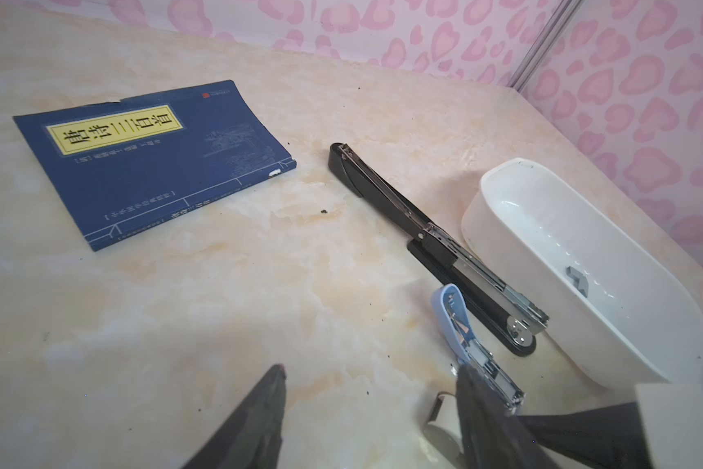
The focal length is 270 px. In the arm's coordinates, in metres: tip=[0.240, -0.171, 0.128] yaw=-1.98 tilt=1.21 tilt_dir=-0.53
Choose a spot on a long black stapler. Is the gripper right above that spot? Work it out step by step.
Long black stapler: pixel (503, 309)
Going straight down, the gripper lands at: (308, 431)
Error right in the picture ≈ 0.182 m
Error up in the picture ≈ 0.098 m
Picture right, in the arm's axes = (cos(yaw), sin(yaw)) = (cos(-1.98), sin(-1.98)) = (-0.398, -0.917)
Picture up, in the arm's axes = (-sin(yaw), cos(yaw)) = (0.917, -0.398)
Move = error right × picture right + error up × picture up = 0.182 × (-0.398, -0.917) + 0.098 × (0.917, -0.398) = (0.017, -0.206) m
New position = tip + move = (0.240, -0.171) + (0.017, -0.206) = (0.257, -0.377) m
Distance to move = √(0.017² + (-0.206)²) = 0.207 m
Lined up (within 0.02 m)? 0.207 ≥ 0.02, so no
